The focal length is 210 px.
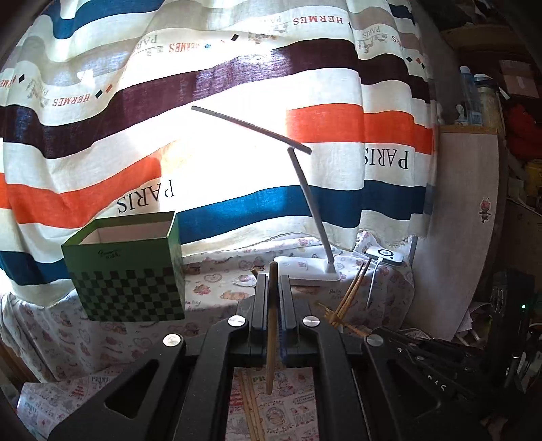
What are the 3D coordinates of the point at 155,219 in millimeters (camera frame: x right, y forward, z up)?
(-202, 331, 12)

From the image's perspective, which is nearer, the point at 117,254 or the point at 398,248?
the point at 117,254

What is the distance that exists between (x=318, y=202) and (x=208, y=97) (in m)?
0.285

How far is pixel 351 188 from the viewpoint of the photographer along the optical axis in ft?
1.028

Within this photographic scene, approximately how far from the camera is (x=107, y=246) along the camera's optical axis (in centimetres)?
19.9

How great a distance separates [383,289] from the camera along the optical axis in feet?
1.379

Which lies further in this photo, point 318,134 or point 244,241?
point 244,241

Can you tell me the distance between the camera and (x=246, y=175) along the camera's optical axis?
0.374m

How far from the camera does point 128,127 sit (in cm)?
22.6

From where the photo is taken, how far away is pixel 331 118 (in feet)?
0.933

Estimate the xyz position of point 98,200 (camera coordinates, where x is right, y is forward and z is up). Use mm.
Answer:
(-275, 249, 41)

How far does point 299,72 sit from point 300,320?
35.5 centimetres

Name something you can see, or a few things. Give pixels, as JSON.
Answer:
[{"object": "wooden chopstick", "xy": [272, 326]}]

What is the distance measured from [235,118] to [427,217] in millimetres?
450

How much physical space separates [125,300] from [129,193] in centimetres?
19.7

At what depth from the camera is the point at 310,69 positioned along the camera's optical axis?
0.262m

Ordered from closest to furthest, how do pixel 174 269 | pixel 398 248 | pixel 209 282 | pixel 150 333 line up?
1. pixel 174 269
2. pixel 150 333
3. pixel 209 282
4. pixel 398 248

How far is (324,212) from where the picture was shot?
36.1 centimetres
